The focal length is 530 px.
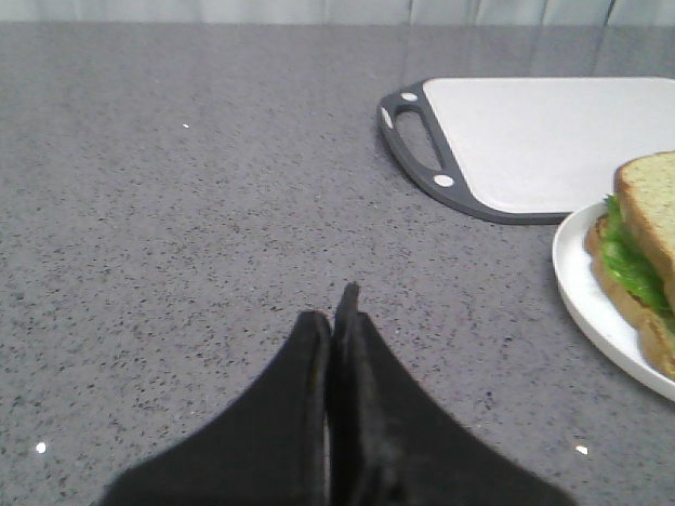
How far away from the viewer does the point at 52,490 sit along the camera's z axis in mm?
239

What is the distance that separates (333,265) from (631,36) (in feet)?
1.994

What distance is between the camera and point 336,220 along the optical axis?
0.389 meters

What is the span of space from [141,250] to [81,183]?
10.3 centimetres

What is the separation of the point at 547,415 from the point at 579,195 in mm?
203

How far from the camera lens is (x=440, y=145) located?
0.464m

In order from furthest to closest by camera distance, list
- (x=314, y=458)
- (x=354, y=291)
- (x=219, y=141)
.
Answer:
(x=219, y=141) > (x=354, y=291) > (x=314, y=458)

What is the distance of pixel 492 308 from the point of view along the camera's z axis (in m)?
0.327

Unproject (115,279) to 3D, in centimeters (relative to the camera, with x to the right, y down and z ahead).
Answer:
(-14.0, 1.6, 33.7)

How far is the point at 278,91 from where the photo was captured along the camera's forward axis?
0.551m

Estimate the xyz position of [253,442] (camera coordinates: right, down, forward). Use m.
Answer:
(-0.011, 0.024, 0.068)

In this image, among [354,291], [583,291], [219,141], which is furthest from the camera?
[219,141]

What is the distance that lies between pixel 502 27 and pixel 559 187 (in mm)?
401

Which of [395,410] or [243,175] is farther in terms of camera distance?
[243,175]

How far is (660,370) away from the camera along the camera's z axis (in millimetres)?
277

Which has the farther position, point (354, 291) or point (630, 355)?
point (630, 355)

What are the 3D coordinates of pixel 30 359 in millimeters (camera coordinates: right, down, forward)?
(-164, 57, 290)

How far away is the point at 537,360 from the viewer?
0.298 meters

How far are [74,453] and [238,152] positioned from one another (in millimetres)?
274

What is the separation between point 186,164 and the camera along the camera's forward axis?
17.29 inches

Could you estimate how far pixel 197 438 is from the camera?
69 millimetres

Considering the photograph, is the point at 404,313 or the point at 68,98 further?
the point at 68,98

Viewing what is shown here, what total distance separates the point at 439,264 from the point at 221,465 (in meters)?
0.306
